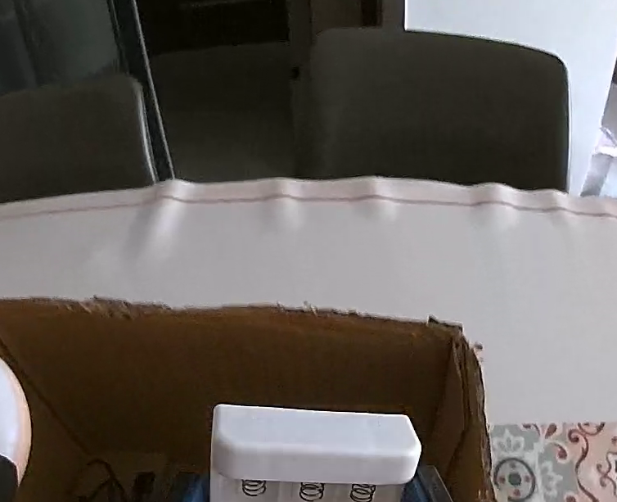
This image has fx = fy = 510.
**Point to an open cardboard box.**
x=469, y=468

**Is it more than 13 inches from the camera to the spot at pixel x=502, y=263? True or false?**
true

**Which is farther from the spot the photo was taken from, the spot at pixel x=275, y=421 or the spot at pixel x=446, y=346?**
the spot at pixel x=446, y=346

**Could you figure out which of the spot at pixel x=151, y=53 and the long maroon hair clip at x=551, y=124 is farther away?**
not in the image

